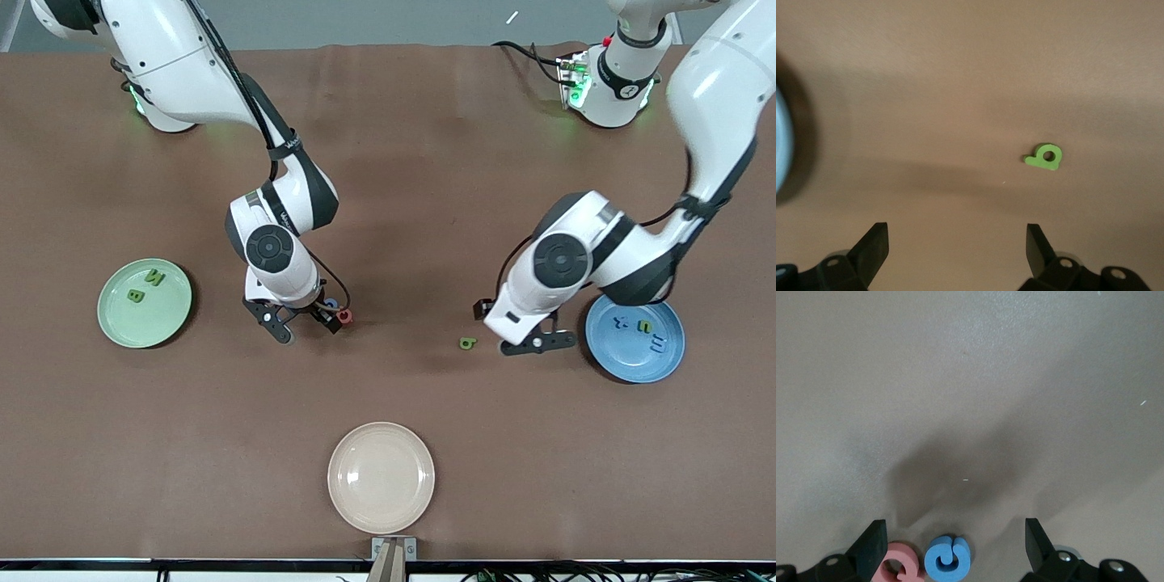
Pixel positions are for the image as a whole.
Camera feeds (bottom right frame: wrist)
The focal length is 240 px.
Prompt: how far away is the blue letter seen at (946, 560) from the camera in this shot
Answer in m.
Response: 0.160 metres

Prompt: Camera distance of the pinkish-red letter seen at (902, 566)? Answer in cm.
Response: 16.6 centimetres

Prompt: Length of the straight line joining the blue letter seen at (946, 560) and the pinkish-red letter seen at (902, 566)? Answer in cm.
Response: 3.4 centimetres

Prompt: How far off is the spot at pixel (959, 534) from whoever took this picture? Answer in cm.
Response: 16.4 centimetres

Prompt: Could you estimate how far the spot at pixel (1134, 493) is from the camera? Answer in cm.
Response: 15.8 centimetres

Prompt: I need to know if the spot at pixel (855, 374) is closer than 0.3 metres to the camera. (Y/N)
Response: Y

